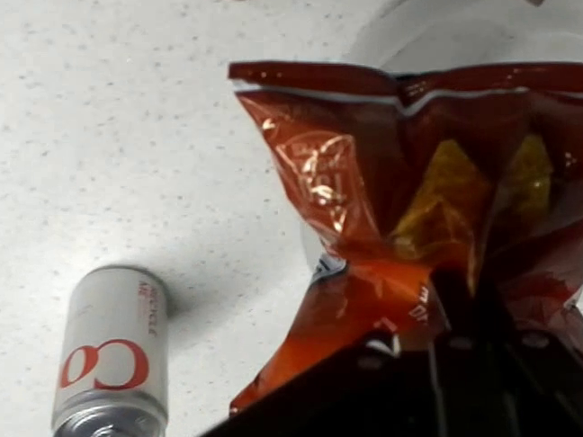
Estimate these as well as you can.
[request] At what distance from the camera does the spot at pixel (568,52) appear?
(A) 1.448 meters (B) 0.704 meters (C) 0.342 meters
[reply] C
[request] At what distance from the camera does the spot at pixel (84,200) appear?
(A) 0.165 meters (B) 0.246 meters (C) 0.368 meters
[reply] C
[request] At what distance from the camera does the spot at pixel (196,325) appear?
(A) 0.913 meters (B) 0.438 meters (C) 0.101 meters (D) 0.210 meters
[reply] B
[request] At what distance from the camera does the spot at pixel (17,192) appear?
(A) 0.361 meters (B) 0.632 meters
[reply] A
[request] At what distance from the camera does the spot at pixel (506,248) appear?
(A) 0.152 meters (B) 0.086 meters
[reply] A
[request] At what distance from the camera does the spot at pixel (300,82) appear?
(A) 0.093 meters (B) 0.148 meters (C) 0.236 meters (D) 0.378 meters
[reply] B
